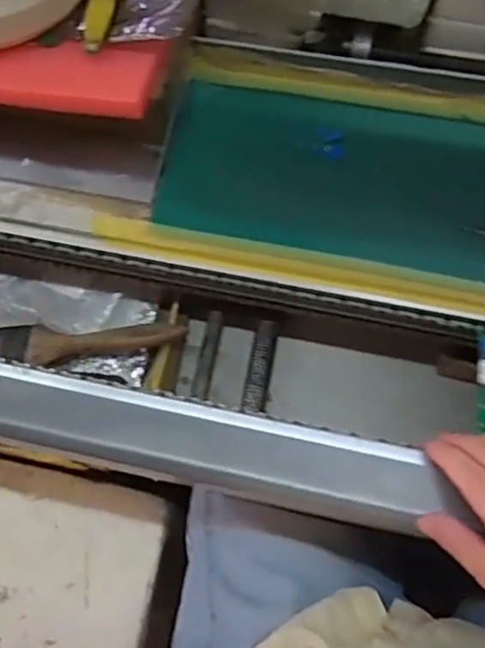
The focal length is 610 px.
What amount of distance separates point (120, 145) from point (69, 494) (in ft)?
1.146

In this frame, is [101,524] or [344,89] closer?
[344,89]

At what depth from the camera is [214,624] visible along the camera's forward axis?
0.522m

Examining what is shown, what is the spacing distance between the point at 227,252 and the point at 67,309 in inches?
6.45

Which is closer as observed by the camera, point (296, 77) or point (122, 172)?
point (296, 77)

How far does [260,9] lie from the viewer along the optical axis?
61.0 centimetres

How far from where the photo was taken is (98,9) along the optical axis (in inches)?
19.19

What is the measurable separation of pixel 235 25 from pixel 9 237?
1.150 feet

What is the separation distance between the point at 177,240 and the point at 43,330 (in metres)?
0.151

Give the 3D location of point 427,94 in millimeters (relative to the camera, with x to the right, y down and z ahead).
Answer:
(157, -194, 508)

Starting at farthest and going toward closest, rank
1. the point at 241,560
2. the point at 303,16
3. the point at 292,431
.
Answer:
the point at 303,16, the point at 241,560, the point at 292,431

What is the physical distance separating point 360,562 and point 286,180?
1.087ft

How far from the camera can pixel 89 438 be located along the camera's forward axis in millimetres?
424

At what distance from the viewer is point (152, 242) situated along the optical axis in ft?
1.510

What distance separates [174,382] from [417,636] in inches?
10.23

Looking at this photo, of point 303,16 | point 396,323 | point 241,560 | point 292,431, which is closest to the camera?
point 292,431

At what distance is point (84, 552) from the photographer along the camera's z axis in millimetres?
604

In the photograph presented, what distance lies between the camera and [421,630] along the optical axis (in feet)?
1.567

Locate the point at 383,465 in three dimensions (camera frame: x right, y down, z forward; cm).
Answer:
(9.0, 9.0, 40.8)

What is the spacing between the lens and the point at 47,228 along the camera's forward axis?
0.467 m

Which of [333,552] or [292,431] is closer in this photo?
[292,431]

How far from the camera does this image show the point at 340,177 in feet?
1.612

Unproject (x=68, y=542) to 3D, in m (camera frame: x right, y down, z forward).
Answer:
(-0.168, 0.209, 0.605)
